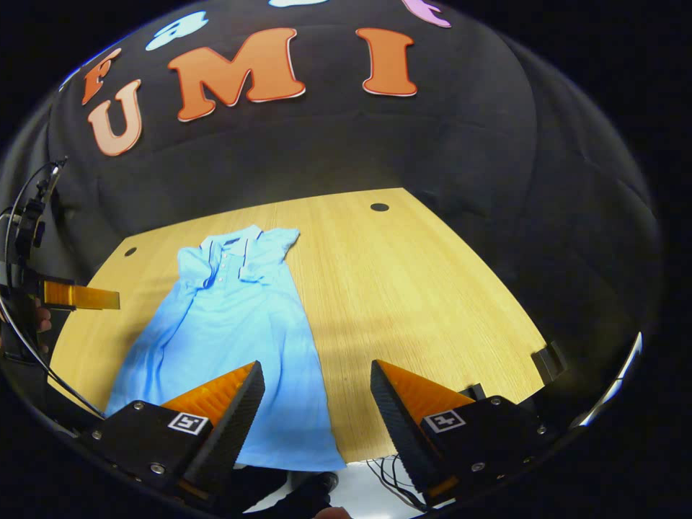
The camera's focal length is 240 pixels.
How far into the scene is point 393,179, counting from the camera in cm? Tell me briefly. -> Roughly 68.9 centimeters from the viewpoint.
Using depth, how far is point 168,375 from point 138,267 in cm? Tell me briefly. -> ~40.8 centimeters
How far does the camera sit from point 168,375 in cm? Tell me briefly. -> 22.1 centimeters from the camera.
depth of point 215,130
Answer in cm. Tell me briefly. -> 45.9 centimeters, roughly.
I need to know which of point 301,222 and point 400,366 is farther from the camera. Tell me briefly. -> Point 301,222 is deeper.
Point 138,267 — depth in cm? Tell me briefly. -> Around 43.5 centimeters.
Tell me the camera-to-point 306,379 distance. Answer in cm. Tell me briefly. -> Approximately 24.4 centimeters.
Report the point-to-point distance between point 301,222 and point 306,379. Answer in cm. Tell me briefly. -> Roughly 42.8 centimeters in a straight line.
